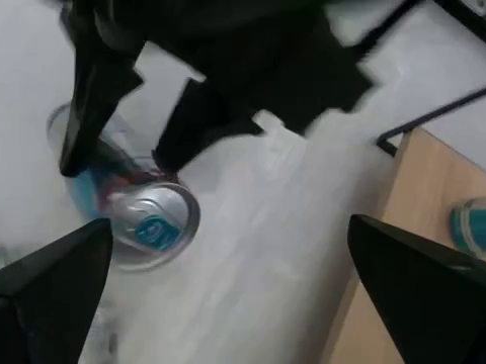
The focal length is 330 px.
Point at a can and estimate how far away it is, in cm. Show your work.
Location: (124, 191)
Endpoints: (89, 159), (176, 254)
Size in pixels = sqrt((176 - 89)^2 + (254 - 159)^2) = 129 px
True size: about 7.0 cm
Depth = focal length * true size / size in pixels = 330 * 7.0 / 129 = 17.9 cm
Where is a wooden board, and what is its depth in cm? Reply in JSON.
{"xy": [438, 180], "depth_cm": 29.1}
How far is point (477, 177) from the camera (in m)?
0.301
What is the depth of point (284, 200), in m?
0.308
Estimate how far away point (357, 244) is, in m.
0.100
